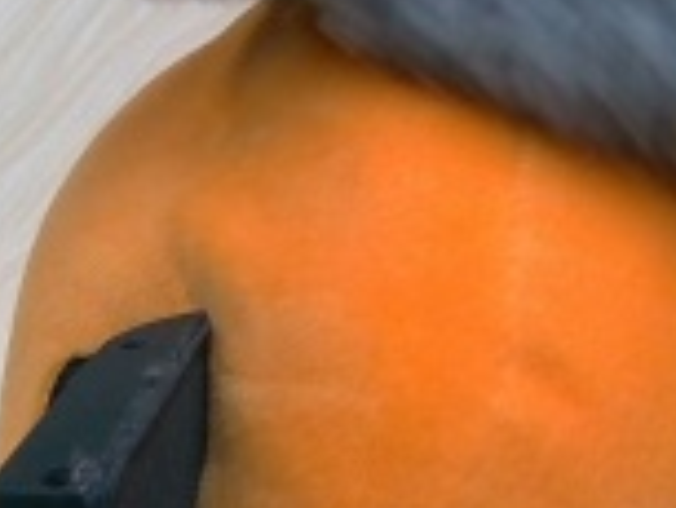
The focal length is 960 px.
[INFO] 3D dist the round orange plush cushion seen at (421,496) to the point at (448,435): 5 millimetres
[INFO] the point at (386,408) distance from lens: 79 millimetres
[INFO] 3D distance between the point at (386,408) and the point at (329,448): 6 millimetres
